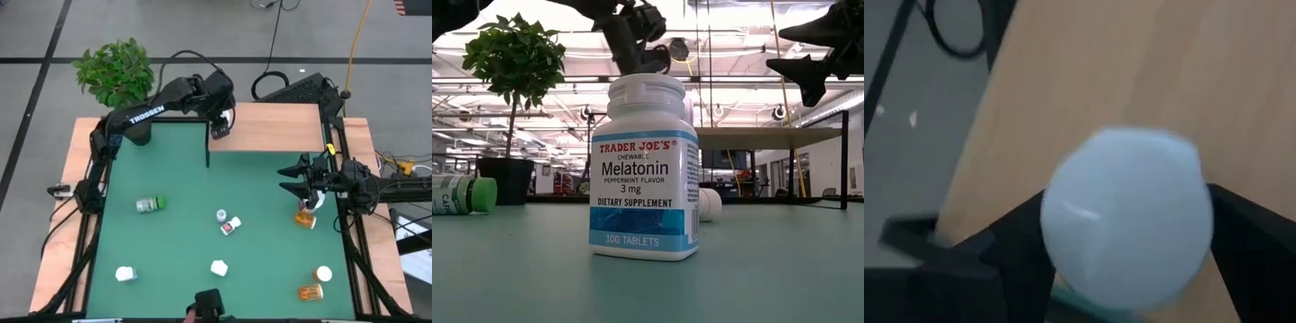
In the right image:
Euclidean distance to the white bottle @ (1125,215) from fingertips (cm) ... 3.3
